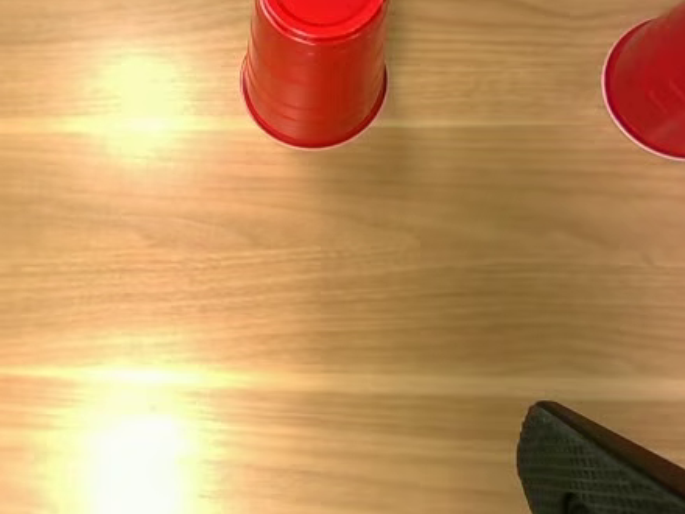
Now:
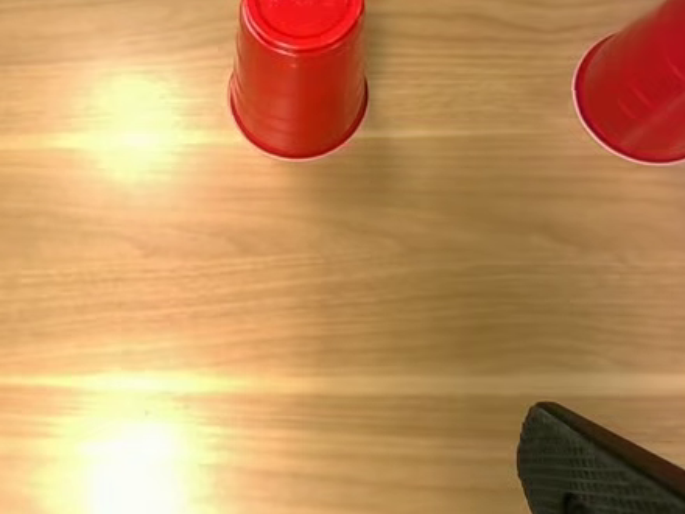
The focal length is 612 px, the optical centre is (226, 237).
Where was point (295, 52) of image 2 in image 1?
[312, 40]
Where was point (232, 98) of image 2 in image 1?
[245, 84]
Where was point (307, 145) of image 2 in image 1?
[322, 135]
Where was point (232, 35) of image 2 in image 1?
[247, 16]
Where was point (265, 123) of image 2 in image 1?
[279, 112]
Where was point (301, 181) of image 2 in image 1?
[315, 171]
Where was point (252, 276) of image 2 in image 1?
[263, 269]
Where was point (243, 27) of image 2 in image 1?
[259, 12]
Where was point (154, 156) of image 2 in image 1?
[164, 143]
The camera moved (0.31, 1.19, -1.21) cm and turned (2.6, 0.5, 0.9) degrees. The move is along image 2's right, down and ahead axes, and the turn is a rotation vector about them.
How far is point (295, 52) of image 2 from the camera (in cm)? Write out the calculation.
In image 1: (312, 40)
Lens distortion: small
Corrected for the turn = (312, 40) rotated by (-2.6, -0.5, -0.9) degrees = (303, 69)
Shift in y = 69 - 52 = 17 px
Pixels from centre = 69 - 237 = -168 px
Depth = (focal length · move down - pixels from centre · move ahead) / shift = (612 · 1.19 - (-168) · (-1.21)) / 17 = (728.28 - 203.28) / 17 = 525 / 17 = 30.9 cm
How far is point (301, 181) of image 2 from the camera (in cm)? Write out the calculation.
In image 1: (315, 171)
Lens distortion: small
Corrected for the turn = (315, 171) rotated by (-2.6, -0.5, -0.9) degrees = (308, 198)
Shift in y = 198 - 181 = 17 px
Pixels from centre = 198 - 237 = -39 px
Depth = (focal length · move down - pixels from centre · move ahead) / shift = (612 · 1.19 - (-39) · (-1.21)) / 17 = (728.28 - 47.19) / 17 = 681.09 / 17 = 40.1 cm
